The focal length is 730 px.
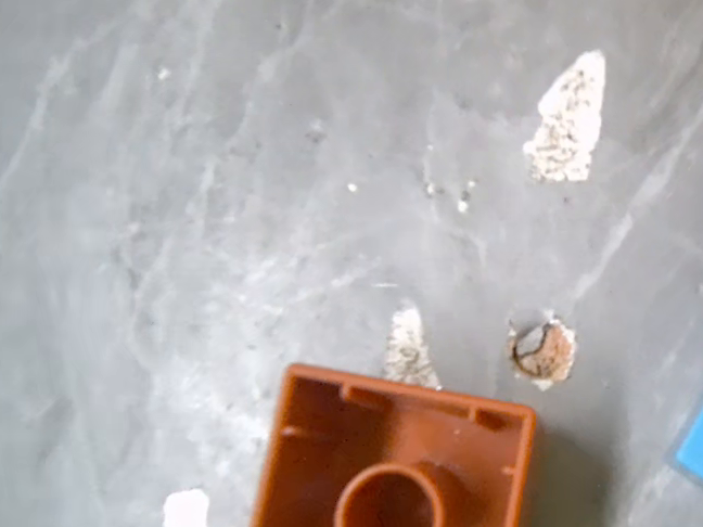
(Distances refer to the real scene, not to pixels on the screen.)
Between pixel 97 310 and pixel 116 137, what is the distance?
0.027 m

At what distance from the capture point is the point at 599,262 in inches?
4.51

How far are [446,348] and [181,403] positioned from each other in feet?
0.136

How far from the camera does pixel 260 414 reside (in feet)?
0.408

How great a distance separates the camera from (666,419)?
10.5 cm

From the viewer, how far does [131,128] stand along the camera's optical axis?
14.3cm

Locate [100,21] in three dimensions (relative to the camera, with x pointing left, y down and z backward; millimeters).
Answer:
(38, -37, -150)

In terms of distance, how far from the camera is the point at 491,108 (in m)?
0.126

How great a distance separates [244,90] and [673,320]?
80mm

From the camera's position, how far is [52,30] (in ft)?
0.497

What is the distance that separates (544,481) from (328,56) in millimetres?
76

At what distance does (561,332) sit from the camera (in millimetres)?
114

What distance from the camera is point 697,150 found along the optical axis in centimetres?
11.4

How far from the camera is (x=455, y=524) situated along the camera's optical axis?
0.099 m

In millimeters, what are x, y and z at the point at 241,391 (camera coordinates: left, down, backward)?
(15, 19, -126)

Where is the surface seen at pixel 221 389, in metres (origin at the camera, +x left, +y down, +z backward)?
(0.018, 0.019, -0.127)

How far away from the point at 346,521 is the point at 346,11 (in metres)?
0.082
